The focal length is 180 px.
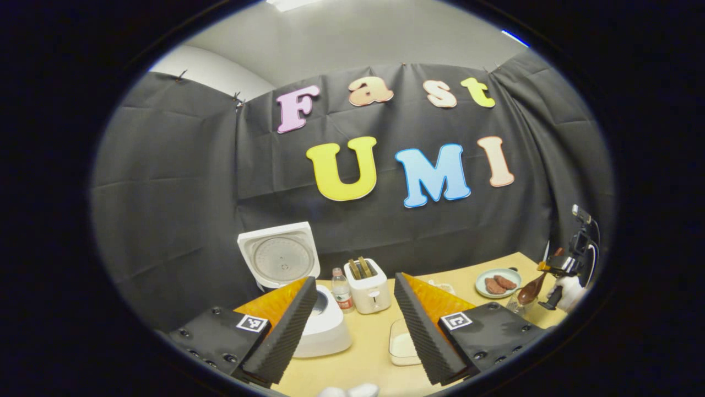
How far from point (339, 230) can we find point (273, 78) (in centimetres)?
279.3

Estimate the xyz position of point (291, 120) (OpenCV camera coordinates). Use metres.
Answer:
(-0.362, -0.534, 0.884)

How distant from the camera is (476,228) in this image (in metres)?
0.728

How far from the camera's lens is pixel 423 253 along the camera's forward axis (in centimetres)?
79.7

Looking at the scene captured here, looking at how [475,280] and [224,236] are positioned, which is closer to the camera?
[475,280]

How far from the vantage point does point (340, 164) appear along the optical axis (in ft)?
2.754

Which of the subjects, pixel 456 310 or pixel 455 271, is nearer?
pixel 456 310

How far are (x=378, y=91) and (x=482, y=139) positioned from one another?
2.063 feet

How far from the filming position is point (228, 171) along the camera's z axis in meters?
0.865

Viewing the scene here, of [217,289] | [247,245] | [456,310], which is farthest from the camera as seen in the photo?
[217,289]

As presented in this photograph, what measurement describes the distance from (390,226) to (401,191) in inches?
7.79

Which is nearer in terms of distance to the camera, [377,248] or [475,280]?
[475,280]

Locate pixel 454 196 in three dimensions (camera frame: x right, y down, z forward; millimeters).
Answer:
(483, -27, 742)

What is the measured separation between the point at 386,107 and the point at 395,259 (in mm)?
886

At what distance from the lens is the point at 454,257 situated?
0.762 m

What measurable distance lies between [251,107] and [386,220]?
1.238 metres

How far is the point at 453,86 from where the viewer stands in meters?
0.692

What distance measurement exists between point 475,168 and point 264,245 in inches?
38.76

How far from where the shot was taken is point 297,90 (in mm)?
880

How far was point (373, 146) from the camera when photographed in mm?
808

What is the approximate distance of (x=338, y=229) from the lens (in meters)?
0.864

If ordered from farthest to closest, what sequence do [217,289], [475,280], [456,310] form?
[217,289], [475,280], [456,310]

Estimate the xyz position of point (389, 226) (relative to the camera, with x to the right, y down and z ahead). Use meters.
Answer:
(0.176, 0.138, 0.823)
